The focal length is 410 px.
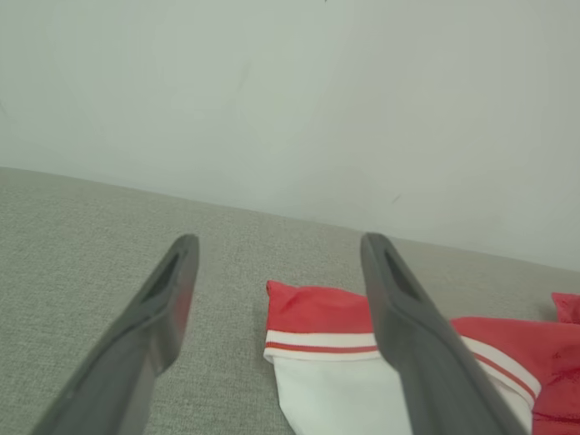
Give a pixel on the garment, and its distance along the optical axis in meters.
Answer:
(574, 385), 0.224 meters

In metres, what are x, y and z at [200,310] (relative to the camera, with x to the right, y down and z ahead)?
(-0.062, 0.065, 0.276)

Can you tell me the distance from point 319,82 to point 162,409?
1.576 feet

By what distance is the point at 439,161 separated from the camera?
2.067 feet

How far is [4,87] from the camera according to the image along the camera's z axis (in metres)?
0.534

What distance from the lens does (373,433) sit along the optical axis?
208 millimetres

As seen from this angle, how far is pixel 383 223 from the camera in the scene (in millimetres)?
662

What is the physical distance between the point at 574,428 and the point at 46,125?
0.661 meters

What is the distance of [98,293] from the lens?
0.270 meters

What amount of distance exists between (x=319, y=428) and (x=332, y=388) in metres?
0.025

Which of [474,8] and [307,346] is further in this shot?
[474,8]

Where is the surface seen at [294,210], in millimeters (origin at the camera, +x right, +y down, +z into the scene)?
(8, -11, 642)

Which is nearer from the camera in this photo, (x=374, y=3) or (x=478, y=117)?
(x=374, y=3)

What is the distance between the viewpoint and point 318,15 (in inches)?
21.19

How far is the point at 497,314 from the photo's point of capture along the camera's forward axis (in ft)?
1.197

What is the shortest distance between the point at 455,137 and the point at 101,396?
64.1 cm

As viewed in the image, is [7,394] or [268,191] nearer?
[7,394]

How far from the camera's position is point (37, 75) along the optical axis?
53.2 cm
